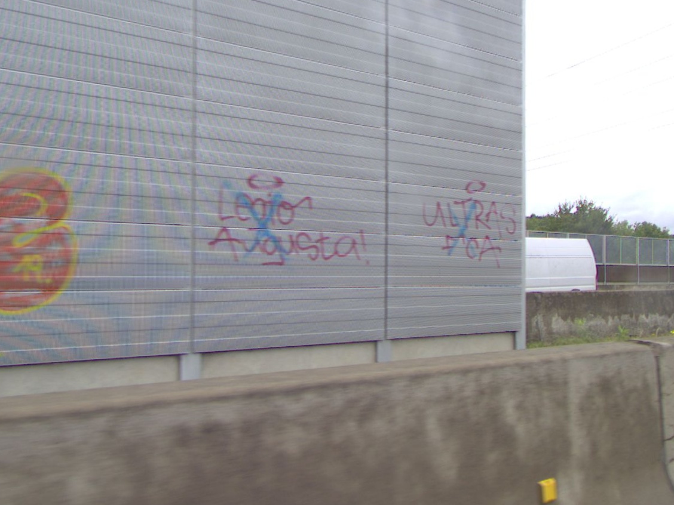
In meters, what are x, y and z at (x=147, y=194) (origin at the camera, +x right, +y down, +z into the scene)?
(-1.48, -0.44, 4.52)

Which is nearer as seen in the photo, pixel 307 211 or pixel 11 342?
pixel 11 342

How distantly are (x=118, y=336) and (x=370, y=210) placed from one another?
8.55ft

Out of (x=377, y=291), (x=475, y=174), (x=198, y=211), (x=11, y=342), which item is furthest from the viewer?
(x=475, y=174)

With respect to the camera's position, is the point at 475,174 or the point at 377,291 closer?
the point at 377,291

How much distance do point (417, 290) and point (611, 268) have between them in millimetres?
19324

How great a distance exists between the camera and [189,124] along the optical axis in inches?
185

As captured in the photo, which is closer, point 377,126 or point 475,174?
point 377,126

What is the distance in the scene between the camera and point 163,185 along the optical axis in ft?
15.0

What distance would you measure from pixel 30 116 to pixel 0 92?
24 centimetres

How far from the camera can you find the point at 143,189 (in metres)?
4.49

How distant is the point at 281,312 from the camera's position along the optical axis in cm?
520

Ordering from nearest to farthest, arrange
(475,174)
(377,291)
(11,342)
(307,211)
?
(11,342) → (307,211) → (377,291) → (475,174)

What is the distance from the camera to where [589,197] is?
50752mm

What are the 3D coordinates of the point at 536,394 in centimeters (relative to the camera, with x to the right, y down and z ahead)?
(94, 65, 283)

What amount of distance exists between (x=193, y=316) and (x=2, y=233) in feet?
5.01

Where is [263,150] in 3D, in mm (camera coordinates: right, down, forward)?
(-633, -853, 5072)

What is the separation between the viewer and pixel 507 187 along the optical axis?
270 inches

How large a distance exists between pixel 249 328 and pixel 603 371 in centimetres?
287

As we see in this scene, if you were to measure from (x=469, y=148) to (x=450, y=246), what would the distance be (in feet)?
3.48

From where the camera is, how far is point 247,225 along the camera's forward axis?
197 inches

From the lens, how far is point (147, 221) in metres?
4.52

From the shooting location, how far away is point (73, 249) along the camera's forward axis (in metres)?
4.22
